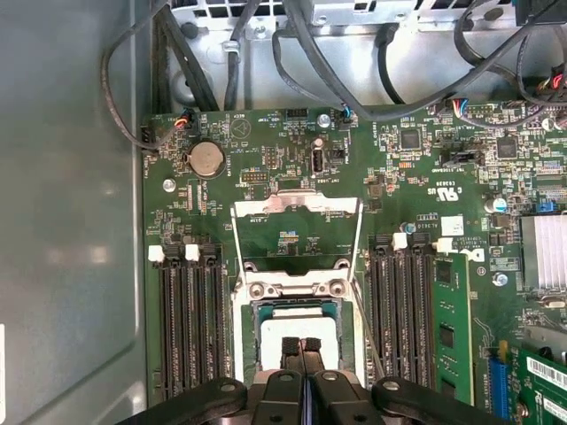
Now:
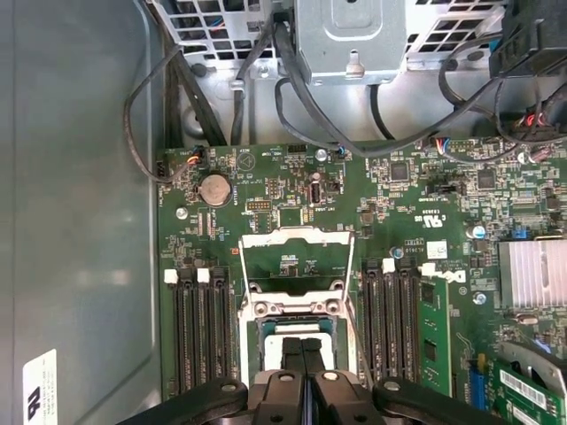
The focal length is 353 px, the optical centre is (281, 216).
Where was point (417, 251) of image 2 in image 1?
[431, 226]
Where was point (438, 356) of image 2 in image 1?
[457, 342]
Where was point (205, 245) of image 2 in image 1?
[195, 221]
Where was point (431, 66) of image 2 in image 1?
[444, 27]
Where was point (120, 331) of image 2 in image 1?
[94, 312]
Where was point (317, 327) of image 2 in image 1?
[320, 311]
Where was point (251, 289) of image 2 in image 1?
[245, 269]
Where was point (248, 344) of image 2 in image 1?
[243, 331]
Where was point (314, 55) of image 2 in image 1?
out of view
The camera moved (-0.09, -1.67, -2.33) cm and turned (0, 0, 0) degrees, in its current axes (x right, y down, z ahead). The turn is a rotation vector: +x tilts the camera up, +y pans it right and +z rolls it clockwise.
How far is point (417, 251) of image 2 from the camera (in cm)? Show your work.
Same point in image 1: (431, 226)
Lens distortion: small
With the camera's turn undone = (431, 226) rotated by (0, 0, 0) degrees = (431, 226)
Parallax in y = 226 − 251 = -25 px
Pixels from centre = 226 − 216 = 10 px
Depth = (focal length × move down − pixels from centre × move ahead) ÷ parallax = (353 × (-1.67) − 10 × (-2.33)) ÷ (-25) = (-589.51 − (-23.3)) ÷ (-25) = -566.21 ÷ (-25) = 22.6 cm
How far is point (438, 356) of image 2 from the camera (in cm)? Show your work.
Same point in image 1: (457, 342)
Lens distortion: small
With the camera's turn undone = (457, 342) rotated by (0, 0, 0) degrees = (457, 342)
Parallax in x = 457 − 438 = 19 px
Pixels from centre = 457 − 281 = 176 px
Depth = (focal length × move right − pixels from centre × move ahead) ÷ parallax = (353 × (-0.09) − 176 × (-2.33)) ÷ 19 = (-31.77 − (-410.08)) ÷ 19 = 378.31 ÷ 19 = 19.9 cm
